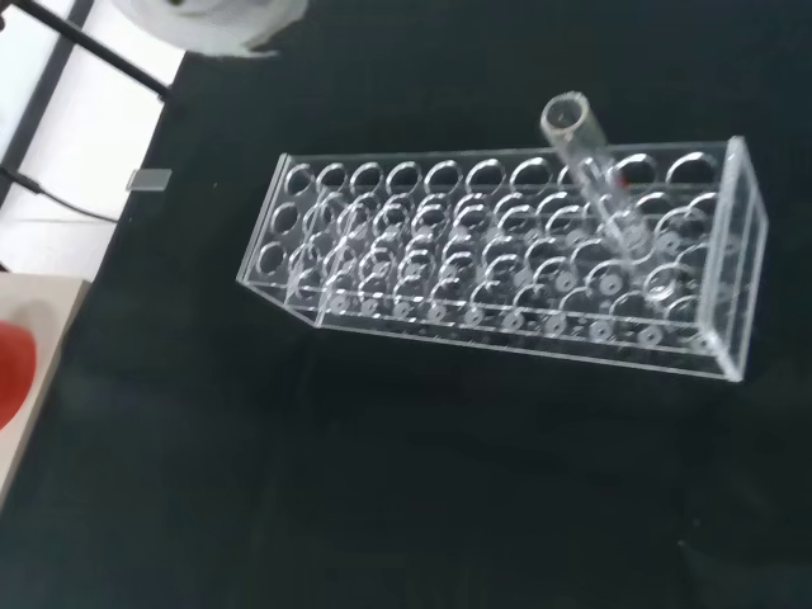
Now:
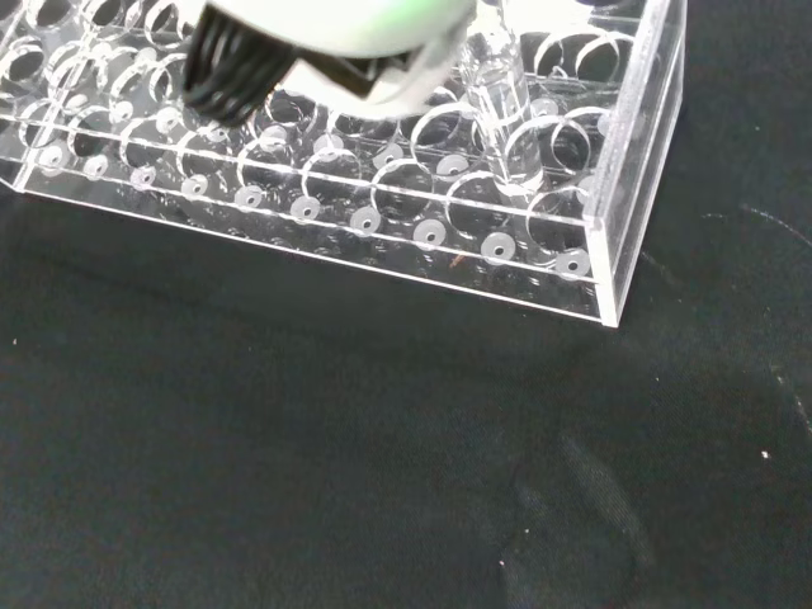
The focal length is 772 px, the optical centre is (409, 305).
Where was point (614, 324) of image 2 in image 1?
[737, 379]
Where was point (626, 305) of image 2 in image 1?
[745, 365]
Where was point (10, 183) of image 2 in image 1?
[313, 322]
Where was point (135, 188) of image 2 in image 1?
[397, 321]
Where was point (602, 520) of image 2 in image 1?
[745, 509]
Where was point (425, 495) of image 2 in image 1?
[623, 503]
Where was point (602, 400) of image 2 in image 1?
[736, 430]
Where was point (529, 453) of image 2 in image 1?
[691, 470]
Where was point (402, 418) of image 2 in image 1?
[601, 454]
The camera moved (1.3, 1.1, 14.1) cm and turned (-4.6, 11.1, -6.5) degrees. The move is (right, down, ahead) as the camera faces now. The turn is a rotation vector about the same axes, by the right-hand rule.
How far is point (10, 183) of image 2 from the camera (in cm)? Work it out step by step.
In image 1: (313, 322)
Lens distortion: small
Without the rotation = (313, 322) rotated by (4.6, -11.1, 6.5) degrees = (157, 239)
Shift in x = 157 - 10 = 147 px
Pixels from centre = 157 - 409 = -252 px
Depth = (focal length × move right - pixels from centre × move ahead) / shift = (772 × 1.3 - (-252) × 14.1) / 147 = (1003.6 - (-3553.2)) / 147 = 4556.8 / 147 = 31.0 cm
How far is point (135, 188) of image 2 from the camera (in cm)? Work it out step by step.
In image 1: (397, 321)
Lens distortion: small
Without the rotation = (397, 321) rotated by (4.6, -11.1, 6.5) degrees = (247, 248)
Shift in x = 247 - 135 = 112 px
Pixels from centre = 247 - 409 = -162 px
Depth = (focal length × move right - pixels from centre × move ahead) / shift = (772 × 1.3 - (-162) × 14.1) / 112 = (1003.6 - (-2284.2)) / 112 = 3287.8 / 112 = 29.4 cm
